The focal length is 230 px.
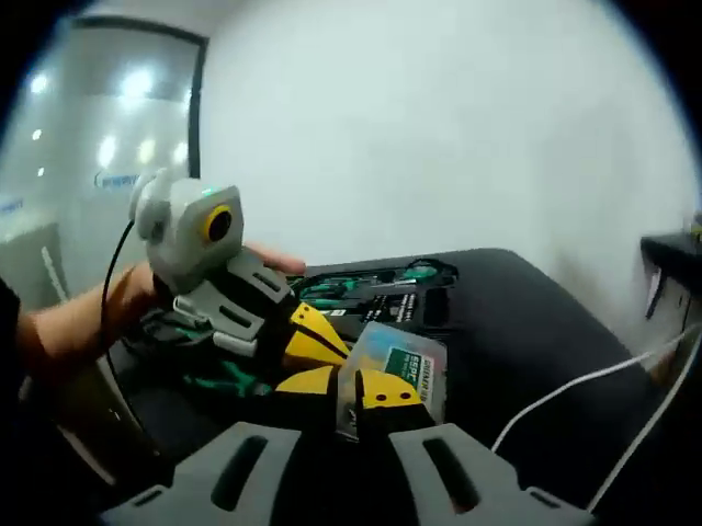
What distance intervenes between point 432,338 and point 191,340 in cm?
29.8

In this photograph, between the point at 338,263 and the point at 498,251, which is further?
the point at 338,263

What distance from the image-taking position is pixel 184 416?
12.2 centimetres

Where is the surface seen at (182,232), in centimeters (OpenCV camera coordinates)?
(-10.0, -1.7, 11.3)

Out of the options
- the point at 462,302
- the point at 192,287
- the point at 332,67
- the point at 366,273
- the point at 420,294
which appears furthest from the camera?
the point at 332,67

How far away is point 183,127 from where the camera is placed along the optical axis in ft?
2.77

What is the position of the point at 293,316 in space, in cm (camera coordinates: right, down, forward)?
(-4.1, 4.1, 16.8)

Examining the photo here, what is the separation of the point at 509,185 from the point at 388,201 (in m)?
0.37

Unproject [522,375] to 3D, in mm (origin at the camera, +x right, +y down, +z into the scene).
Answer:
(123, 80, 115)

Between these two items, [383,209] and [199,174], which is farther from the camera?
[199,174]

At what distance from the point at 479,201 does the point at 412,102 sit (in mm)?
356

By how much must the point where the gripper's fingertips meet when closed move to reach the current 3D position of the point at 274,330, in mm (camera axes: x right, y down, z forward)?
(-64, -7, 27)

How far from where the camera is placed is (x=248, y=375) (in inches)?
7.07

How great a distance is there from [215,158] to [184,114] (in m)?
0.40

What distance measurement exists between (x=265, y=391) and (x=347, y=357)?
7.3 centimetres

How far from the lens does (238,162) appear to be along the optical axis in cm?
84.6

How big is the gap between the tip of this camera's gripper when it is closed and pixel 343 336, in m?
0.11

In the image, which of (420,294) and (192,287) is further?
(420,294)

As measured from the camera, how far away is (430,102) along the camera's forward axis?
54.1cm

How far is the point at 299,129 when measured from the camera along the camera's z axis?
0.71m

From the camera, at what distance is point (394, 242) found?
0.70 metres

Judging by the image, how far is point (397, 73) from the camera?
54.6cm

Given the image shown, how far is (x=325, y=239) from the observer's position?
2.570ft

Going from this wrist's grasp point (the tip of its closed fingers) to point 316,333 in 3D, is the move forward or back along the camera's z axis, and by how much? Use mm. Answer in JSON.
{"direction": "forward", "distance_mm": 38}

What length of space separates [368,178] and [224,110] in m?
0.81

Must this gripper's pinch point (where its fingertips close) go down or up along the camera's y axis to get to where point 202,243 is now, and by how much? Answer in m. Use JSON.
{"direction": "up", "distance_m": 0.067}

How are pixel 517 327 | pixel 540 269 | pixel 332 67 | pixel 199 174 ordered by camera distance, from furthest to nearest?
pixel 199 174 > pixel 332 67 > pixel 540 269 > pixel 517 327
